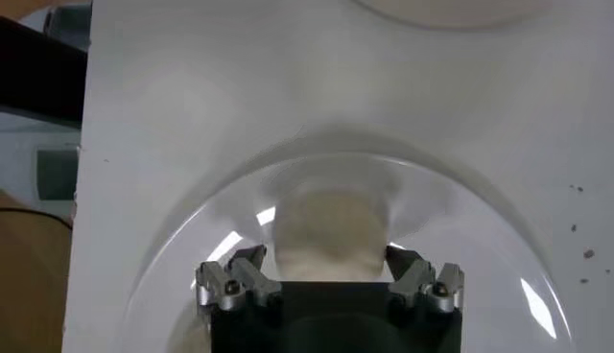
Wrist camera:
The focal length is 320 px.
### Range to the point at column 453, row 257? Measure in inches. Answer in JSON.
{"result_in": 9.2}

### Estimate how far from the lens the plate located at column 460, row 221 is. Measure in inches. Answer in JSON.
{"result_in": 9.0}

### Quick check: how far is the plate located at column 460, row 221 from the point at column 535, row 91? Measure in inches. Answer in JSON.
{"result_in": 5.0}

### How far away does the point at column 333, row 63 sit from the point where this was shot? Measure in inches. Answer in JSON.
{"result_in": 10.2}

